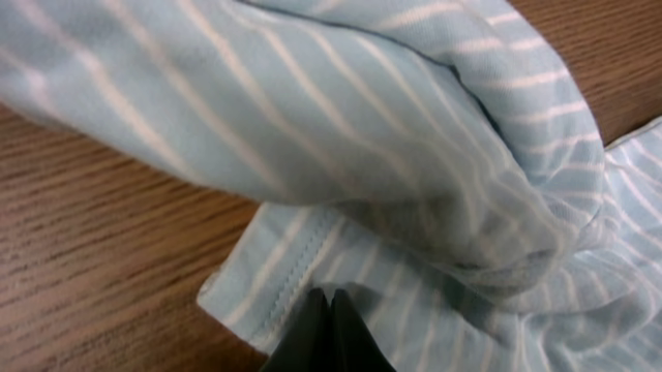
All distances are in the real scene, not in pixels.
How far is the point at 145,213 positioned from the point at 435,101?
0.281 feet

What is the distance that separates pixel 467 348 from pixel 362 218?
55mm

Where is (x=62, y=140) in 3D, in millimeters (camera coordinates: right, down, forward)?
(-69, -12, 85)

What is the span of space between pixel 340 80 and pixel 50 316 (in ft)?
0.302

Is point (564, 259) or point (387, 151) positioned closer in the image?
point (387, 151)

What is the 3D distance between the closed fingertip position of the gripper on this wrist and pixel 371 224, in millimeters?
26

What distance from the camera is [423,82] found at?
0.096 meters

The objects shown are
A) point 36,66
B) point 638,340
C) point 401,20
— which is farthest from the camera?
point 638,340

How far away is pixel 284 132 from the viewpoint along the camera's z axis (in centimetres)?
8.4

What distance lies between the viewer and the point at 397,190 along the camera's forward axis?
0.311ft

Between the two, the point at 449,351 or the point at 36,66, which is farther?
the point at 449,351

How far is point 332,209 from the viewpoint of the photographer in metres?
0.097

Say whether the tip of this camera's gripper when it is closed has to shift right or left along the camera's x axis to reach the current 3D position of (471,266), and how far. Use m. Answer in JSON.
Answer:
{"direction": "right", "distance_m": 0.044}

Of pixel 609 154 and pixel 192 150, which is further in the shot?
pixel 609 154

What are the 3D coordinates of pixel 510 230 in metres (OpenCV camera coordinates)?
(0.056, 0.014, 0.104)

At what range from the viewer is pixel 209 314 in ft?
0.297

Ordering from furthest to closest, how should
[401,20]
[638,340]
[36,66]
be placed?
[638,340] > [401,20] > [36,66]

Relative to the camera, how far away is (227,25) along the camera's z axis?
81mm

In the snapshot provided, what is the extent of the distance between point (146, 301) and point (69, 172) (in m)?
0.038

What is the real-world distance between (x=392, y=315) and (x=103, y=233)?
0.083 meters

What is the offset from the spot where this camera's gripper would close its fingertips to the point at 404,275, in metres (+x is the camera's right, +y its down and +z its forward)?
(0.023, -0.006, 0.008)

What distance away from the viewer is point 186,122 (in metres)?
0.078

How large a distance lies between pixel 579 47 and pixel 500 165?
9.8 centimetres

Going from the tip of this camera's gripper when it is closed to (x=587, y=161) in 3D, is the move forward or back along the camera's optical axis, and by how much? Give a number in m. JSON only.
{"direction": "forward", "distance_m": 0.024}

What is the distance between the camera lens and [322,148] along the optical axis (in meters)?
0.087

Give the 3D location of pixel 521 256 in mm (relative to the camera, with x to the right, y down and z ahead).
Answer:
(60, 22, 106)

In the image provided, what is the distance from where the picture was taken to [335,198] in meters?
0.093
